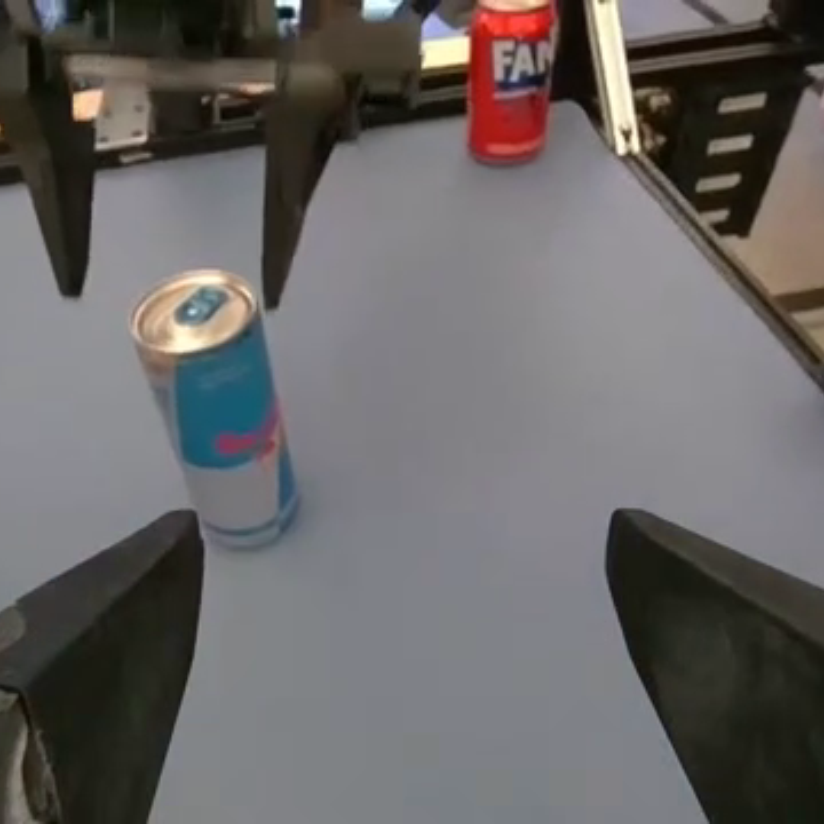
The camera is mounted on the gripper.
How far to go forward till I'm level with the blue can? Around 20 centimetres
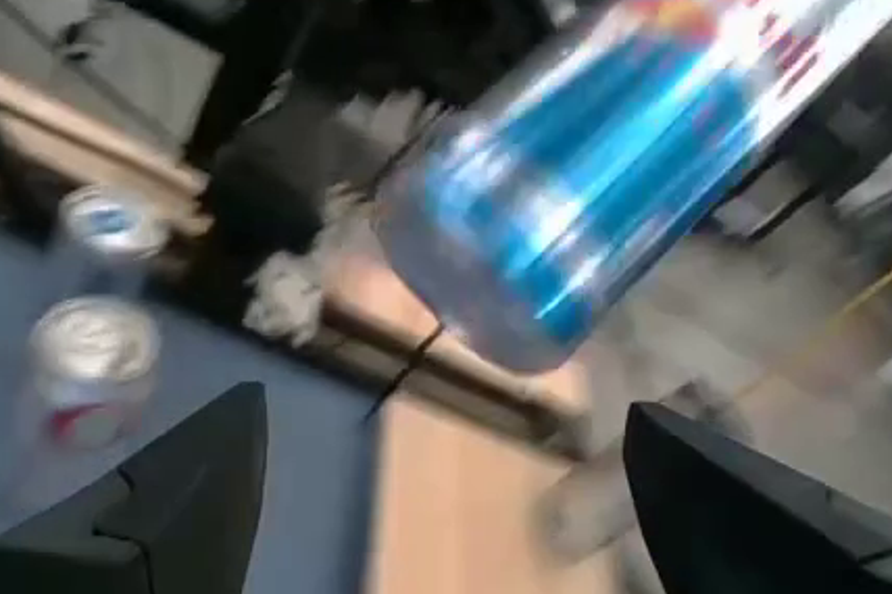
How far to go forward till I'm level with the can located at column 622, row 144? Around 5 centimetres
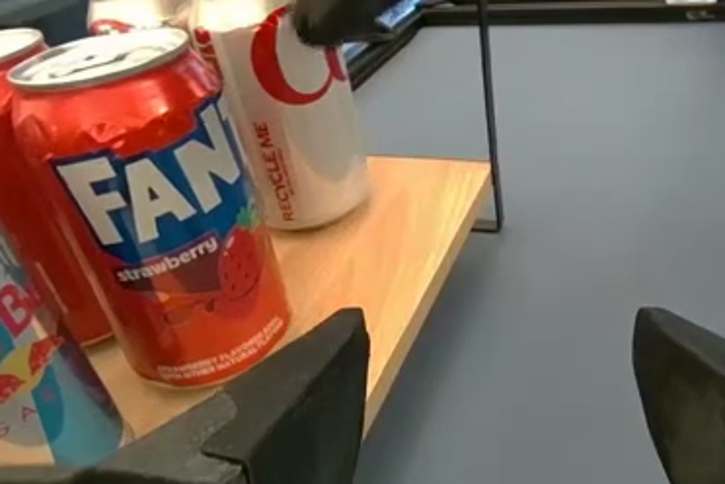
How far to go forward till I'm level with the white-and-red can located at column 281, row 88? Around 19 centimetres
